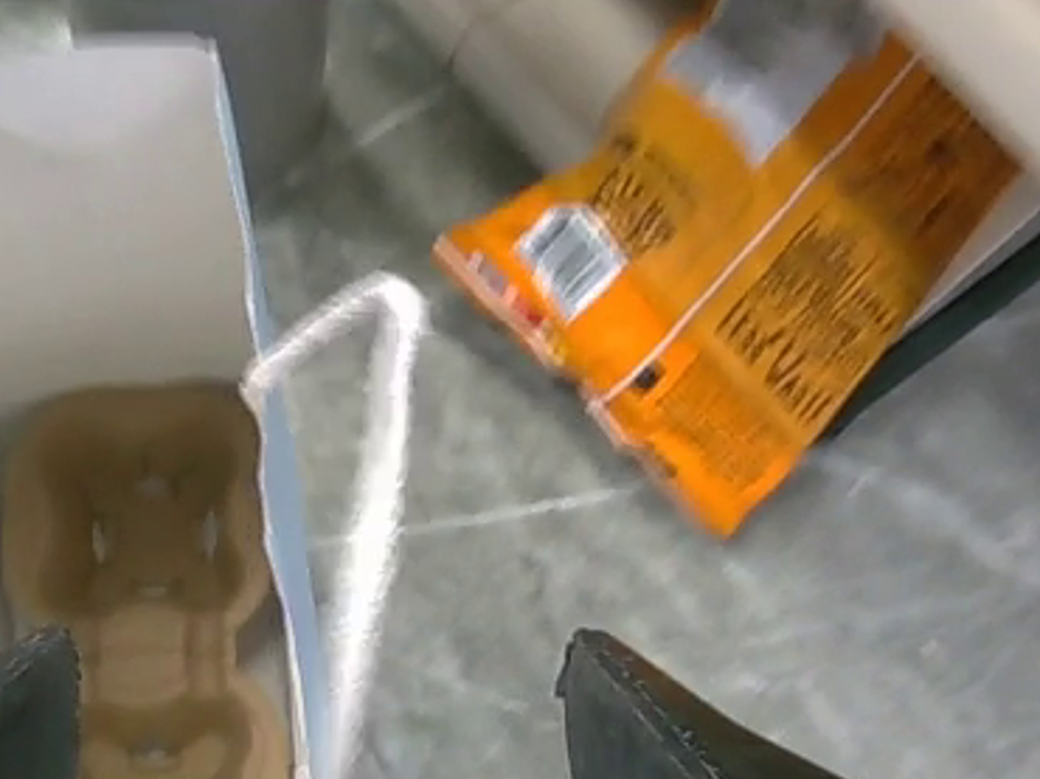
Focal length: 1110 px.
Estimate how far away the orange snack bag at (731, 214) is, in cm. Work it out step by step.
True size ≈ 15.1 cm
Edges: (622, 103), (875, 360)
Size in the image = √((875 − 622)² + (360 − 103)²) = 361 px
Depth = focal length × true size ÷ size in the image = 1110 × 15.1 ÷ 361 = 46.4 cm
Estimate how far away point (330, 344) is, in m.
0.493
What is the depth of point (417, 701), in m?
0.468
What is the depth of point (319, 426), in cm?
48.6
